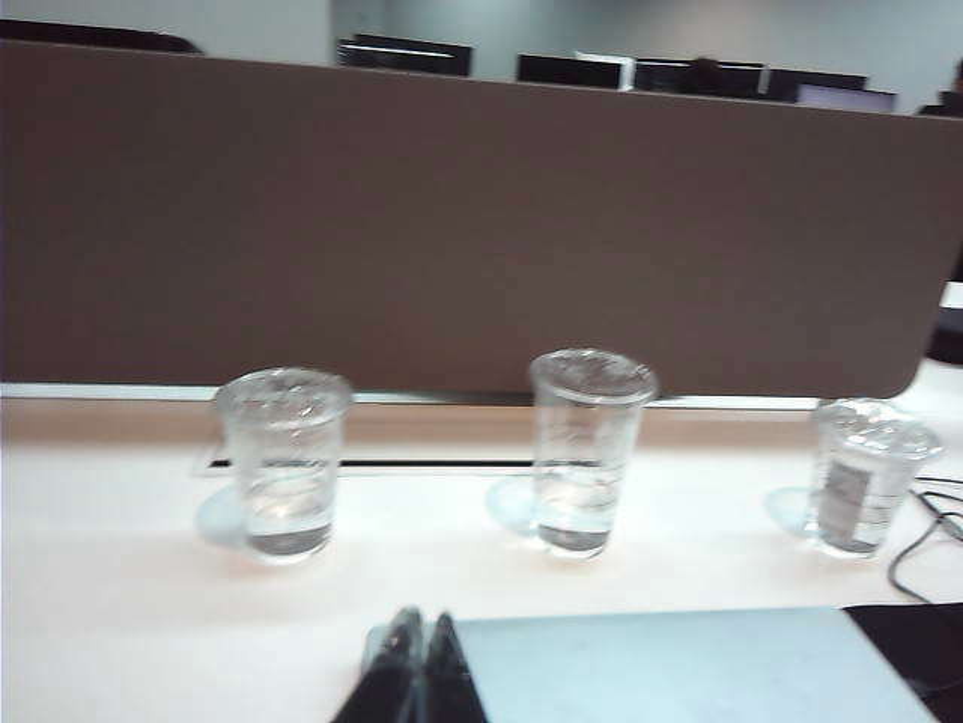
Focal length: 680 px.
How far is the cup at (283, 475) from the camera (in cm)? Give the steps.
Actual span ≈ 14.5 cm
Edge pixels: (283, 368), (283, 562)
Span in pixels = 562 − 368 = 194 px
Distance from the camera = focal length × actual span / span in pixels = 680 × 14.5 / 194 = 50.8 cm
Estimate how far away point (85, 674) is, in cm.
40.5
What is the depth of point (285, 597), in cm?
47.8
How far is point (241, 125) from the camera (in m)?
0.63
